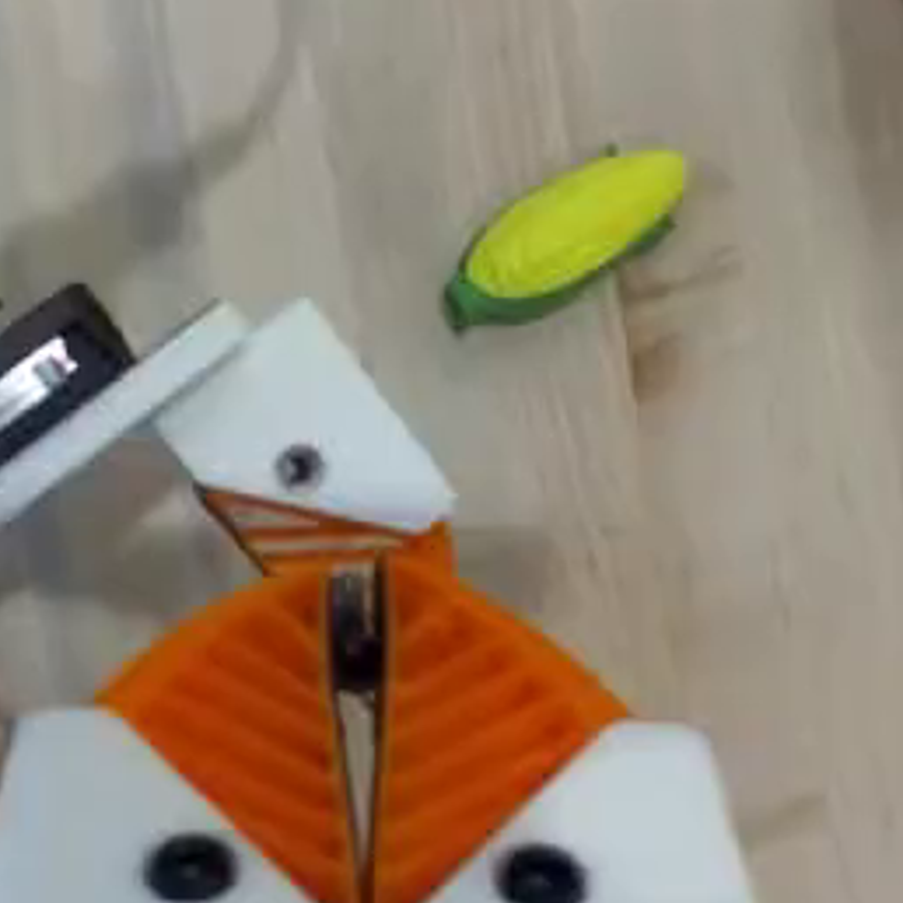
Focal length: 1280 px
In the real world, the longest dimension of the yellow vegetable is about 9.0 cm.
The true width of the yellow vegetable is 3.6 cm.
